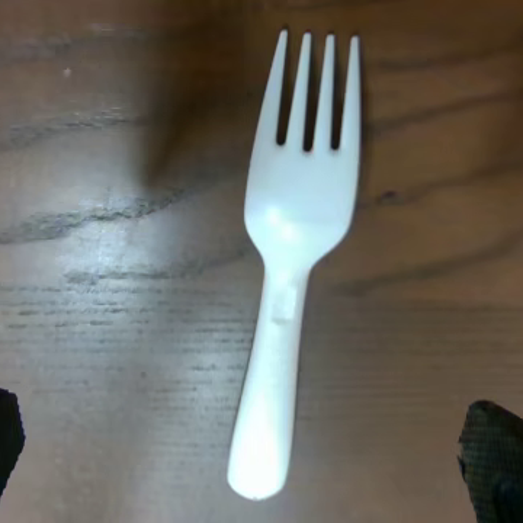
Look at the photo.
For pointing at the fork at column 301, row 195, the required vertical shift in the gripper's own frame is up.
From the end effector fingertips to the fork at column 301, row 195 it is 0.056 m.
